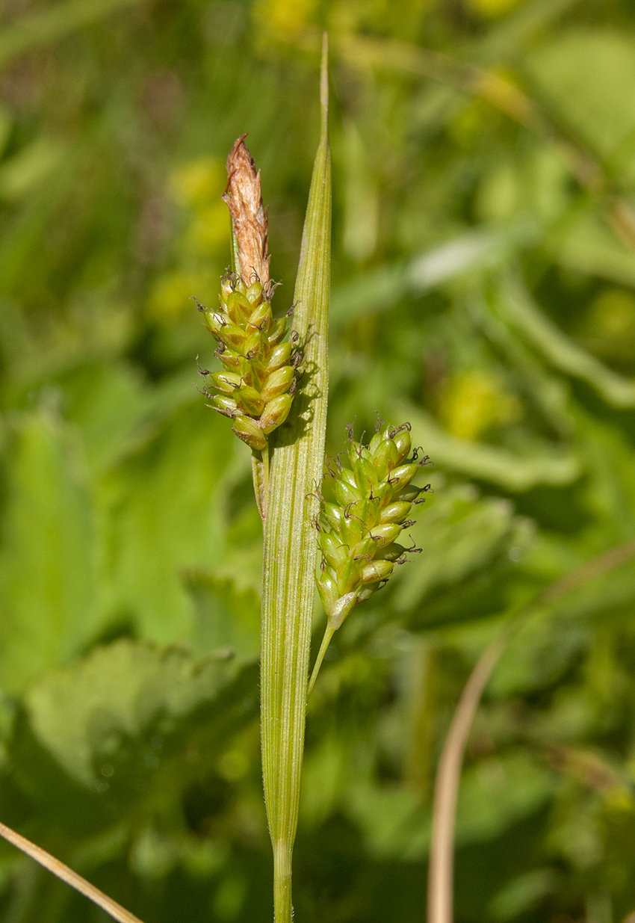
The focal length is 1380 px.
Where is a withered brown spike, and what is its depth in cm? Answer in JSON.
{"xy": [248, 214], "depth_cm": 9.8}
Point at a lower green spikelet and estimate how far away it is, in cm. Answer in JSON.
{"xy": [364, 522], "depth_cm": 10.0}
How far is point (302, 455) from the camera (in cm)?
10.4
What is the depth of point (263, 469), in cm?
10.6
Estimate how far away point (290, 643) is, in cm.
10.1
